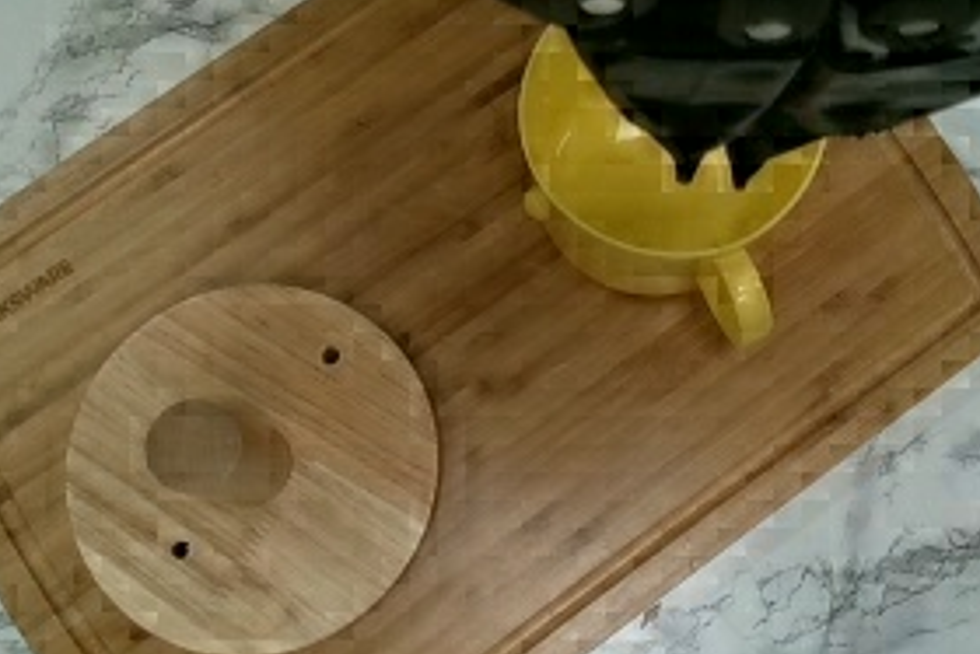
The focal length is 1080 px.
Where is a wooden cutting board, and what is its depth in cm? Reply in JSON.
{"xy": [320, 173], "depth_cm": 46.4}
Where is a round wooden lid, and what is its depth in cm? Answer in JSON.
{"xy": [253, 459], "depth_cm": 36.2}
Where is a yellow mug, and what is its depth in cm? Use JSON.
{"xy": [684, 222], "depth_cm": 45.0}
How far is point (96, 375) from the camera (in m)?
0.424
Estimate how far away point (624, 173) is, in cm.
45.5
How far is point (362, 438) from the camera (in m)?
0.413
